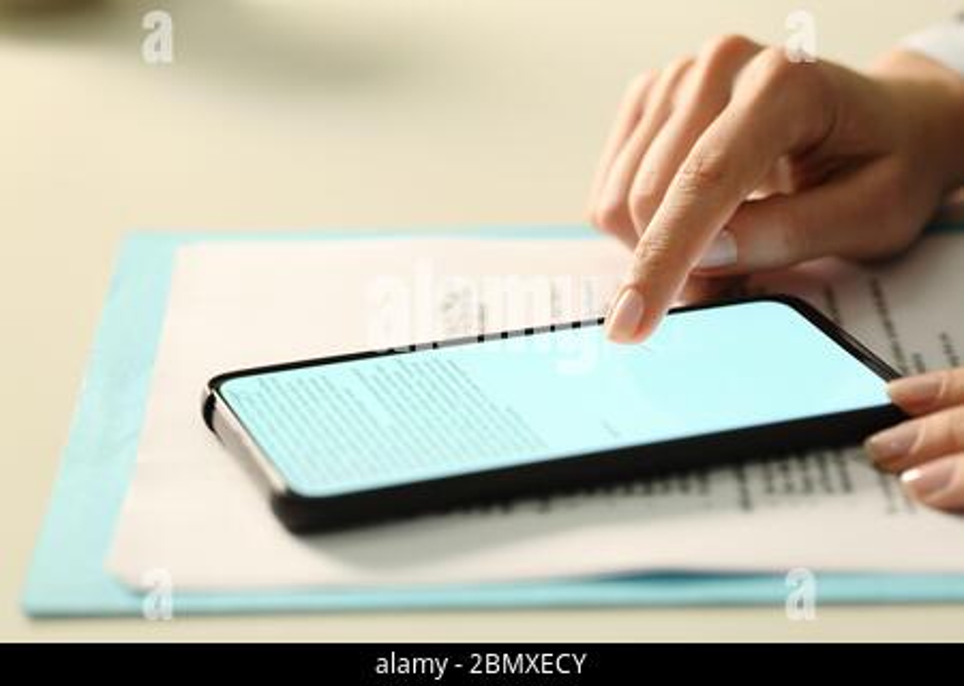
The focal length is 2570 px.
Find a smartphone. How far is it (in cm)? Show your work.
Pixel: (545, 412)
Opposite edges: (230, 444), (892, 374)
Size in pixels = √((892 - 230)² + (444 - 374)²) = 666 px
Physical size ≈ 14.5 cm
Distance from the camera = focal length · physical size / size in pixels = 2570 · 14.5 / 666 = 56.0 cm
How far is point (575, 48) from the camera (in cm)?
79.3
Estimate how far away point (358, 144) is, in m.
0.727
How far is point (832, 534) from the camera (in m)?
0.533
